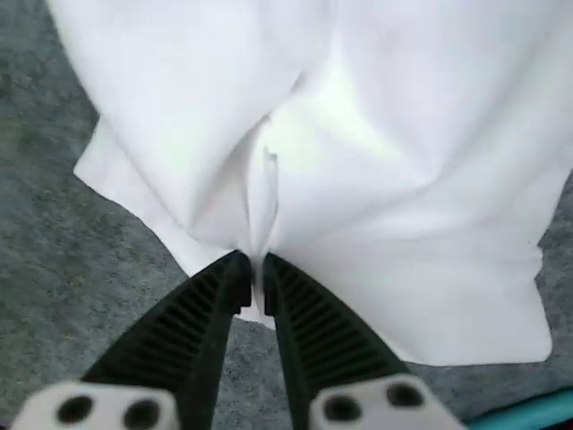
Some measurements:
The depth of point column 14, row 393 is 25.3 centimetres.
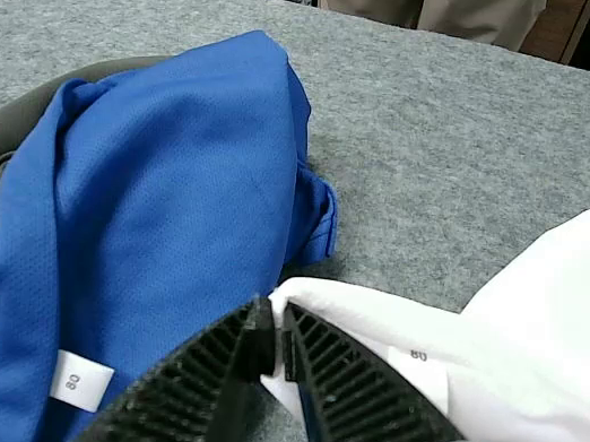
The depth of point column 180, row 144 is 19.8 centimetres.
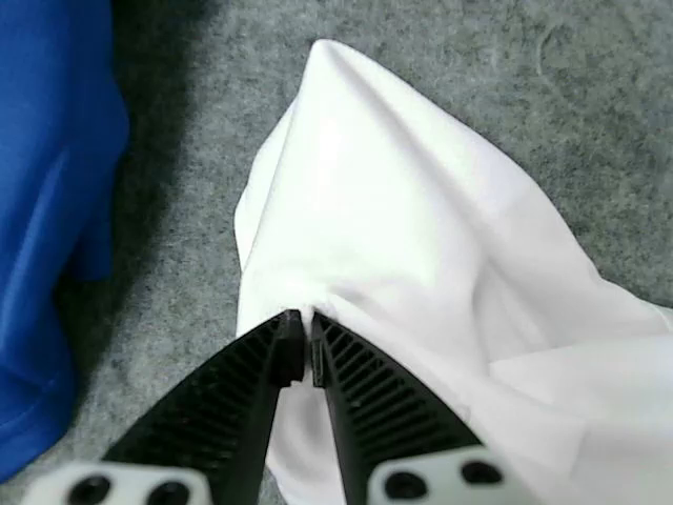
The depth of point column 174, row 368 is 14.2 centimetres.
